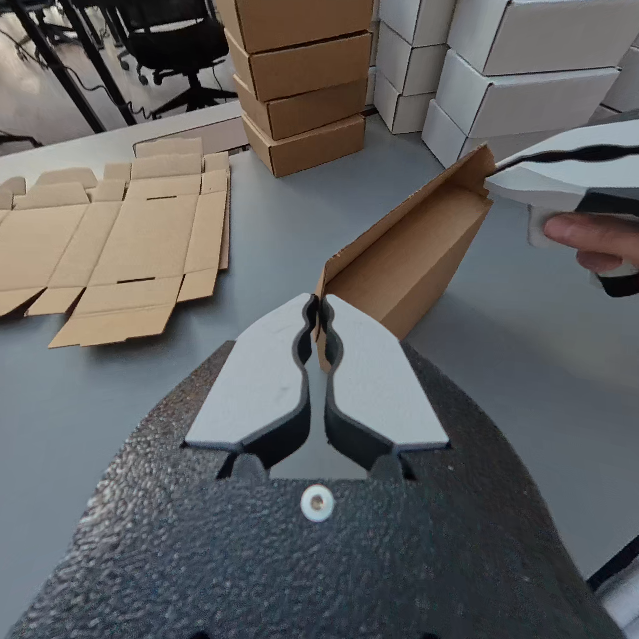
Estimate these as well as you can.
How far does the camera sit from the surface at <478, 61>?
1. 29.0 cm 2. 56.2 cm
1
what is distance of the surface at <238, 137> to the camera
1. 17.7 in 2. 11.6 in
1
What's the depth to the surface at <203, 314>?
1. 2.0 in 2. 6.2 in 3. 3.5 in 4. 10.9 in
4
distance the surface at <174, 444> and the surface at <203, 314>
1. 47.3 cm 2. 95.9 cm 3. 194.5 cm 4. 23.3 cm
4
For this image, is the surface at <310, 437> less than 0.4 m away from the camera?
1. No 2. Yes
2
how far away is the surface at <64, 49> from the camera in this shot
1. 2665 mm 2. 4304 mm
1
